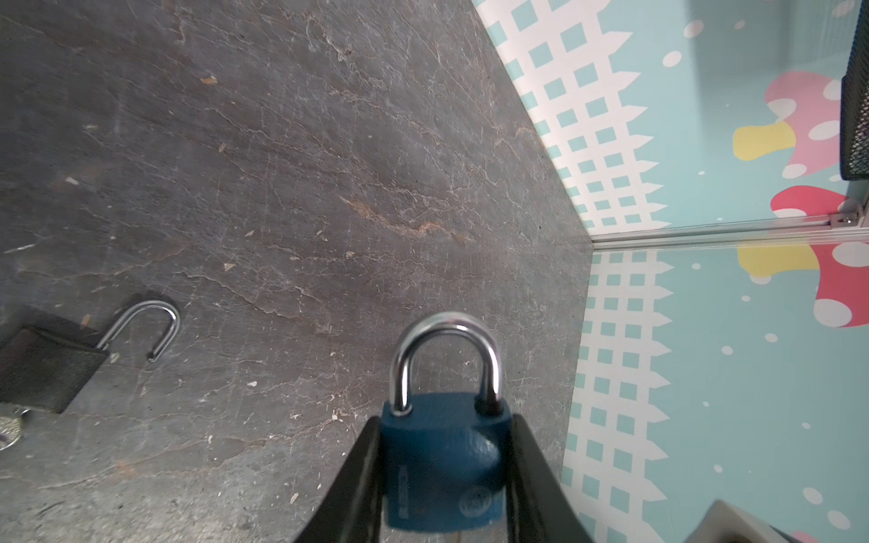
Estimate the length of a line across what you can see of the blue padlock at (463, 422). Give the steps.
Physical size ≈ 3.5 cm
Endpoints: (381, 422), (510, 422)
Apparent size = 510 − 381 = 129 px
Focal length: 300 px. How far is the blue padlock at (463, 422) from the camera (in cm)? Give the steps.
Depth = focal length × physical size / apparent size = 300 × 3.5 / 129 = 8.1 cm
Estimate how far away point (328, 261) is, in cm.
25.0
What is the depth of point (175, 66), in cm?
18.3
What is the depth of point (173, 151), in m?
0.18
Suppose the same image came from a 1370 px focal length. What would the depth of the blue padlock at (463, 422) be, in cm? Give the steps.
Depth = focal length × physical size / apparent size = 1370 × 3.5 / 129 = 37.2 cm
